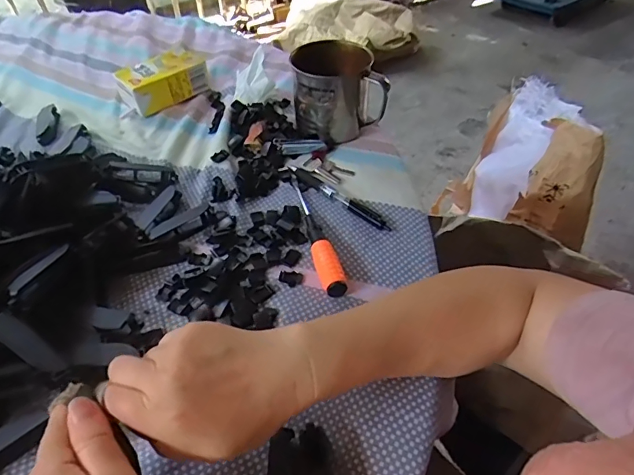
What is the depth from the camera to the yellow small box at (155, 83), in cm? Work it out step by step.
Edges: (120, 96), (206, 63)
Actual size parallel to the image plane ≈ 12.2 cm
Size in pixels = sqrt((206 - 120)^2 + (96 - 63)^2) = 92 px
Focal length ≈ 460 px
Depth = focal length * actual size / size in pixels = 460 * 12.2 / 92 = 61.0 cm
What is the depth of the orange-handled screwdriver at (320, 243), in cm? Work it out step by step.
Edges: (291, 172), (340, 297)
Actual size parallel to the image plane ≈ 12.8 cm
Size in pixels = sqrt((340 - 291)^2 + (297 - 172)^2) = 134 px
Depth = focal length * actual size / size in pixels = 460 * 12.8 / 134 = 43.9 cm
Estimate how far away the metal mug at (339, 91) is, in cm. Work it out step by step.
Edges: (339, 40), (339, 144)
Actual size parallel to the image plane ≈ 12.2 cm
Size in pixels = 144 - 40 = 104 px
Depth = focal length * actual size / size in pixels = 460 * 12.2 / 104 = 54.0 cm
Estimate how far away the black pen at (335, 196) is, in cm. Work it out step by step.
Edges: (288, 166), (391, 229)
Actual size parallel to the image plane ≈ 12.5 cm
Size in pixels = sqrt((391 - 288)^2 + (229 - 166)^2) = 121 px
Depth = focal length * actual size / size in pixels = 460 * 12.5 / 121 = 47.5 cm
